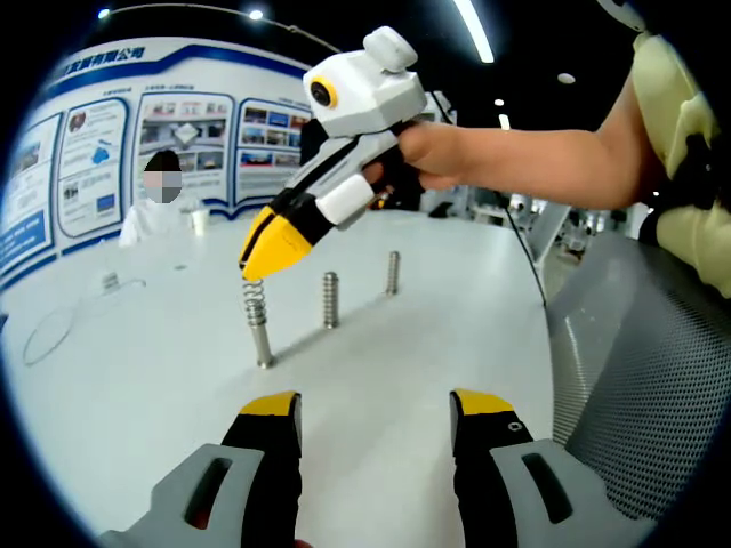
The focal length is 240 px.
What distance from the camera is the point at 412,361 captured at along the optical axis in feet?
0.672

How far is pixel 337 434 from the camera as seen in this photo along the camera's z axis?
131 mm

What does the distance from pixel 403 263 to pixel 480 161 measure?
0.317 meters

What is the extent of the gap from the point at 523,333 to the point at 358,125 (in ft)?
0.921

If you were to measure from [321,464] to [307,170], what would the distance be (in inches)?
7.96

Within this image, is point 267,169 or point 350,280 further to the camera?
point 267,169

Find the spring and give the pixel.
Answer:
(257, 301)

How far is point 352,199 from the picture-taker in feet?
0.443

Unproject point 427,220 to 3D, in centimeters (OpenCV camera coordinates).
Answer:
(29.4, -31.0, 121.0)

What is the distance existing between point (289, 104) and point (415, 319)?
280.6cm

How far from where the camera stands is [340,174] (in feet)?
0.432

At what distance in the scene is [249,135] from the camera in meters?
1.835

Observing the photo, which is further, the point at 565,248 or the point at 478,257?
the point at 565,248

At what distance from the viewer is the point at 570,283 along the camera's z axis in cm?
27.9

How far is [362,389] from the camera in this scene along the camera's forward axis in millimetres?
170

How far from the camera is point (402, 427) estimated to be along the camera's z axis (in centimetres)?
13.8

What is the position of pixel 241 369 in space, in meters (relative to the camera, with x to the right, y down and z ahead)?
(-0.109, 0.075, 0.173)

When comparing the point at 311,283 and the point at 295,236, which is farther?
the point at 311,283
